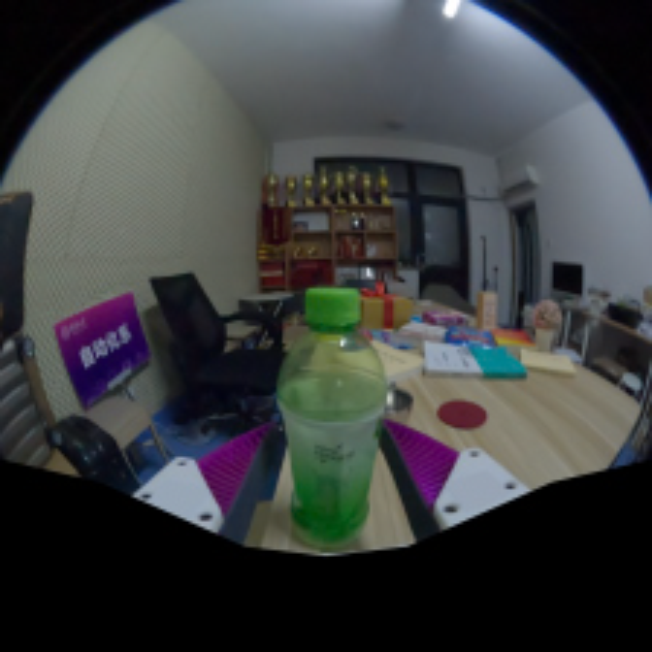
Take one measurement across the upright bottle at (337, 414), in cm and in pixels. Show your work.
Real size ≈ 5.3 cm
Edges: (283, 414), (382, 414)
Size in pixels = 382 - 283 = 99 px
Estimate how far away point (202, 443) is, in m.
1.241
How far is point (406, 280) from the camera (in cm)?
322.9
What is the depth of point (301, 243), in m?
3.143
